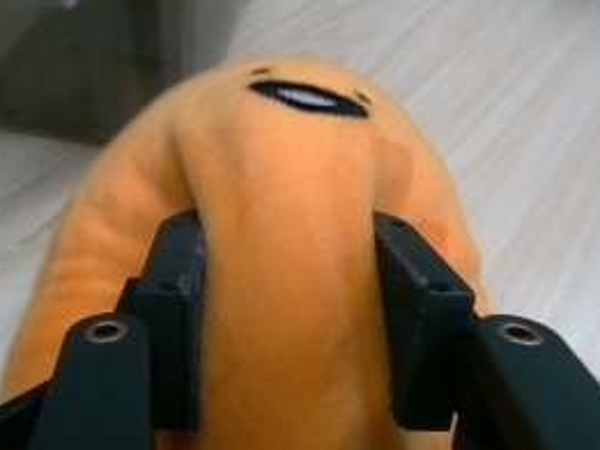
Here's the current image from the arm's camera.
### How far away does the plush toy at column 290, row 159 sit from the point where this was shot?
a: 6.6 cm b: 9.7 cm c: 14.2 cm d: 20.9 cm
b

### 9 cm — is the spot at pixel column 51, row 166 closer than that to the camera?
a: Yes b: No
b

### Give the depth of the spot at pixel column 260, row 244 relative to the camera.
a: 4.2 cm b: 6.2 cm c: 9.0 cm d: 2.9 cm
c

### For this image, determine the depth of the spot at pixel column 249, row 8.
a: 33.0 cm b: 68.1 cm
a

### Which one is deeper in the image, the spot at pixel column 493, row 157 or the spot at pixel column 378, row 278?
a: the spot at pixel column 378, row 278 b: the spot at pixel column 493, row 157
b

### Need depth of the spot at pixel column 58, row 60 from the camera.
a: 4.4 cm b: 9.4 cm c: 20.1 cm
c

